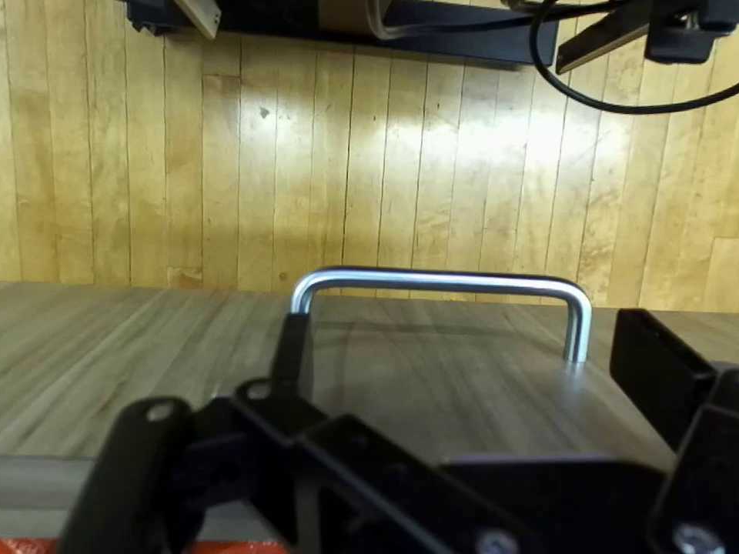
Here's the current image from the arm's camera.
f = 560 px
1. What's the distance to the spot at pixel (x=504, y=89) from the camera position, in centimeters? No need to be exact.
89 centimeters
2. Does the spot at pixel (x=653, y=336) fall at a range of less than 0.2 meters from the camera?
Yes
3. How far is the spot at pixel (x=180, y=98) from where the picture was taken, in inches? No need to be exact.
34 inches
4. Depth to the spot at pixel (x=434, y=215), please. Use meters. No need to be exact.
0.92 meters
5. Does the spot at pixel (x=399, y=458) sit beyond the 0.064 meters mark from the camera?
Yes
